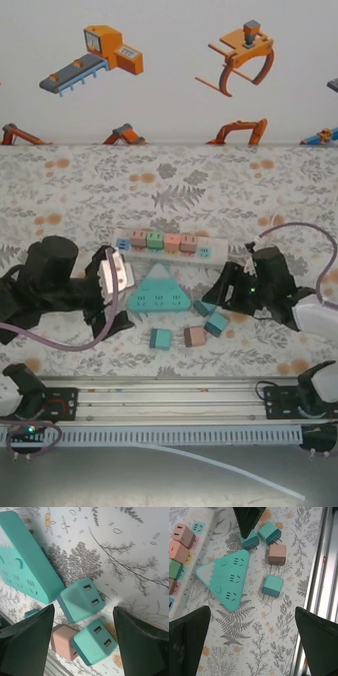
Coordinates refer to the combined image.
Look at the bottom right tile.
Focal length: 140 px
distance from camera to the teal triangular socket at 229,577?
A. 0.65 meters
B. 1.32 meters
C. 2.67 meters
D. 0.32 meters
D
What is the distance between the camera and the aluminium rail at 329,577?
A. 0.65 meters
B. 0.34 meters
B
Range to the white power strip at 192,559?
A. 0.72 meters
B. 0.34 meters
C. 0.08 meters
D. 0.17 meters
B
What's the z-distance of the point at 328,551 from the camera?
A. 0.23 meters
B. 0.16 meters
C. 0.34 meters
C
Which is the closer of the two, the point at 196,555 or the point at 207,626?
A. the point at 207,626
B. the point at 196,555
A
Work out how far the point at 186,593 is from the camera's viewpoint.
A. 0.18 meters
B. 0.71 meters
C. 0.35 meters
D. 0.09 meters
C
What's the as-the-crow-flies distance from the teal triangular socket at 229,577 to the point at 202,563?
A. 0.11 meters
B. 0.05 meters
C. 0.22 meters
A
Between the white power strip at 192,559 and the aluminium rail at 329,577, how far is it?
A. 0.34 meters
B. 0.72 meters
A
